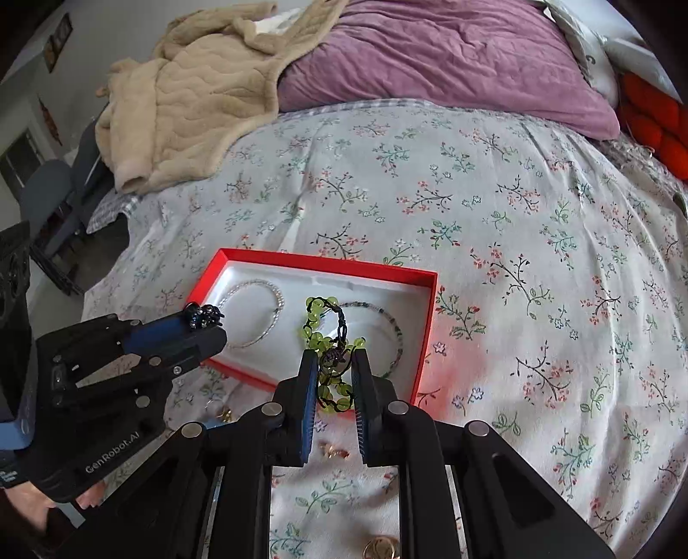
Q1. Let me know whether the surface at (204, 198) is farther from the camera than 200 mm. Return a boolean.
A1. true

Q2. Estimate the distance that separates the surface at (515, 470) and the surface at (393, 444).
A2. 38 mm

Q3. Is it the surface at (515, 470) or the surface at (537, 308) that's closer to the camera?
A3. the surface at (515, 470)

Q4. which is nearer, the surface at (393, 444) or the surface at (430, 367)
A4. the surface at (393, 444)

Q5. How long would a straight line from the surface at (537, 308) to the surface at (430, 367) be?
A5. 117 mm

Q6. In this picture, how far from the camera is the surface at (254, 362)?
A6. 185 mm

